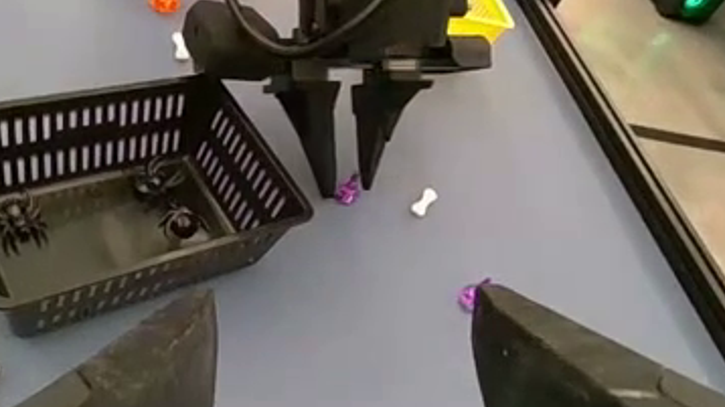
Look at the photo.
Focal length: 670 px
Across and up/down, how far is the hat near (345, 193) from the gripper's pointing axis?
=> Right 30 millimeters, then down 80 millimeters.
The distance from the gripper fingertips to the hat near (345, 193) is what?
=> 312 millimeters.
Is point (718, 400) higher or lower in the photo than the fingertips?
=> Lower.
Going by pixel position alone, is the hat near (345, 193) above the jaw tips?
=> Yes.
